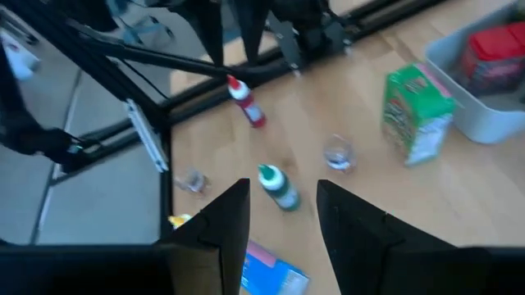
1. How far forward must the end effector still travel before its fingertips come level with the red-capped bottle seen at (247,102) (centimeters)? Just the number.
34.7
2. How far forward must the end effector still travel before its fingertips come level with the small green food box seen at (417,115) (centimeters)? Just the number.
17.5
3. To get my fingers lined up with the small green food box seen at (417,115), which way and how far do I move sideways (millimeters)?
153 to the right
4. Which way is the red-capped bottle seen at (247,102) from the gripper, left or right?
left
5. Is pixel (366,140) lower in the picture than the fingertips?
no
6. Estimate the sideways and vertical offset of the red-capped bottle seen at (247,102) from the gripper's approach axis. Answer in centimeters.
3.5 to the left / 3.3 down
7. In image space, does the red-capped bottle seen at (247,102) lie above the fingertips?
yes
